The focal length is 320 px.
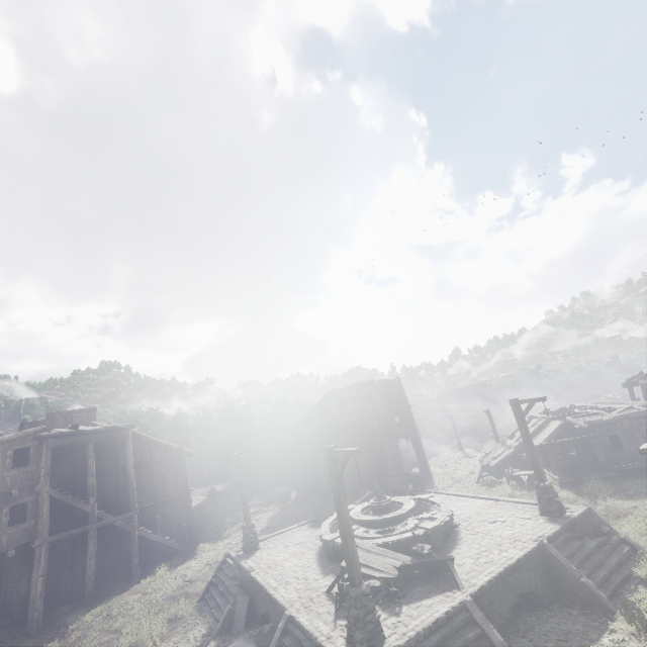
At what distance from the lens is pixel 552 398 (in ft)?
213

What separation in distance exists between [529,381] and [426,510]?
247 feet

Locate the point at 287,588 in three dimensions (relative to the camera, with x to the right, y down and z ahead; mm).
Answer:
(-1318, 9748, 11883)

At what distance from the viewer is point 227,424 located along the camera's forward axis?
3819cm

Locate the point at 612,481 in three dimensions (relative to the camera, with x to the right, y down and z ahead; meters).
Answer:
(17.80, 9.76, 19.95)

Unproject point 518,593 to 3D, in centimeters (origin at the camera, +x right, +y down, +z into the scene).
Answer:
(605, 841, 1006)

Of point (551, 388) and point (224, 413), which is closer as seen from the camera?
point (224, 413)

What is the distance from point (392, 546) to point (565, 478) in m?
15.9

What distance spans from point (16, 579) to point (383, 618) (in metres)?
21.0

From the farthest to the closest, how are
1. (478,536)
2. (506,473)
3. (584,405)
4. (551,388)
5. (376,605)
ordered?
(551,388) → (584,405) → (506,473) → (478,536) → (376,605)

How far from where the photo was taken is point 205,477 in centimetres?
5359

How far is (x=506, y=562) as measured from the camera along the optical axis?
1048cm

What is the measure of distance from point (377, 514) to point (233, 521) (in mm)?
17231

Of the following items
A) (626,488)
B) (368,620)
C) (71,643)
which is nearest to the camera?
(368,620)

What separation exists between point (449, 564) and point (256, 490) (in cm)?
3122

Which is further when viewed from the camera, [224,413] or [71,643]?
[224,413]

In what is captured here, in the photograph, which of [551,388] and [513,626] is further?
[551,388]

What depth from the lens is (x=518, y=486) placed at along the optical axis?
22047mm

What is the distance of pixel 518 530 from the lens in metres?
12.8

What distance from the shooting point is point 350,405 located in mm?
29938

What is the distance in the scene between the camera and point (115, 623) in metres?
15.1

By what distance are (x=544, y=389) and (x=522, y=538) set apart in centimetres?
7783

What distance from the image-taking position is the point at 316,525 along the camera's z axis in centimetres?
1836
